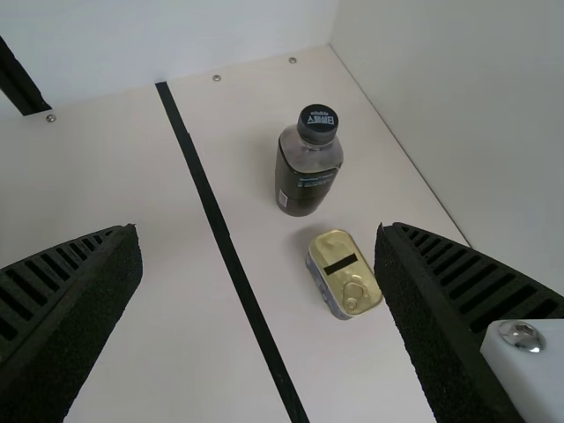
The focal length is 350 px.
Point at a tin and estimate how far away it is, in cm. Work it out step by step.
Location: (345, 276)
Opposite edges: (322, 233), (362, 313)
Span in the image = √((362 - 322)² + (313 - 233)²) = 89 px
Real span ≈ 10.0 cm
Depth = focal length · real span / span in the image = 350 · 10.0 / 89 = 39.3 cm
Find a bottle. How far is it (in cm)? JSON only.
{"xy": [307, 171], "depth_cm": 36.9}
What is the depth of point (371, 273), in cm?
40.1
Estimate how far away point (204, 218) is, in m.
0.461
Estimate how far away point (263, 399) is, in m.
0.373
